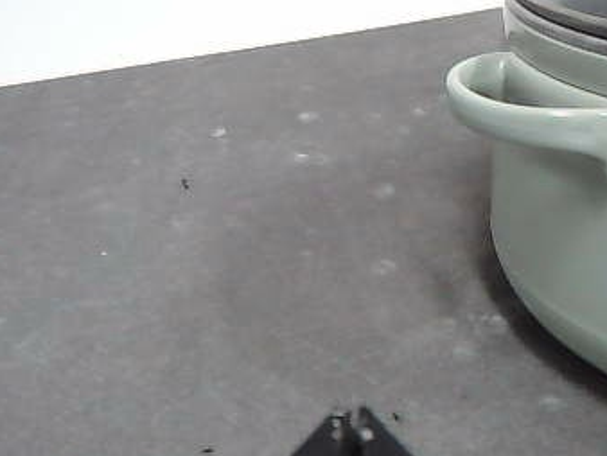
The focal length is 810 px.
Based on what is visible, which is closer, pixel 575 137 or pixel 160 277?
pixel 575 137

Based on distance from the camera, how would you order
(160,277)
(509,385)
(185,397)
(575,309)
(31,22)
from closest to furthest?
1. (575,309)
2. (509,385)
3. (185,397)
4. (160,277)
5. (31,22)

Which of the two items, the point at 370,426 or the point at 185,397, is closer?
the point at 370,426

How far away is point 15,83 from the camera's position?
763 millimetres

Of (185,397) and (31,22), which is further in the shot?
(31,22)

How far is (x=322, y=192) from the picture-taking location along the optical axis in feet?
1.60

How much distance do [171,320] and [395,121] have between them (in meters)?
0.25

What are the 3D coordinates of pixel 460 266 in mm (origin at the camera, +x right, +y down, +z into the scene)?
(77, 19, 395)

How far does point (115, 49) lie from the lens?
77.1 centimetres

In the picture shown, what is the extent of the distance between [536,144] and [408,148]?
284 millimetres

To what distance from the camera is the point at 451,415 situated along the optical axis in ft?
1.00

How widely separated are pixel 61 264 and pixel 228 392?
0.516ft

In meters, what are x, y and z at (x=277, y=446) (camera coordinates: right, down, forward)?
(-0.010, 0.082, 0.303)

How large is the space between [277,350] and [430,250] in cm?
10.4

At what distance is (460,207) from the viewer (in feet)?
1.47

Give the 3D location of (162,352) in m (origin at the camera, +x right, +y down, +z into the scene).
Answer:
(-0.063, 0.056, 0.365)

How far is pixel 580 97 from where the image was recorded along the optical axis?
25.2cm

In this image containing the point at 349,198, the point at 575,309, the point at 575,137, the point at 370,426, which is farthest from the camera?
the point at 349,198

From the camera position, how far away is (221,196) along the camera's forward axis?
0.50m

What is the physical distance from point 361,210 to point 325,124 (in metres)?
0.14

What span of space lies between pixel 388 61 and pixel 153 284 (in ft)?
1.14

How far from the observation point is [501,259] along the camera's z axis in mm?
343

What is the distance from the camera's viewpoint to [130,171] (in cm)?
55.1
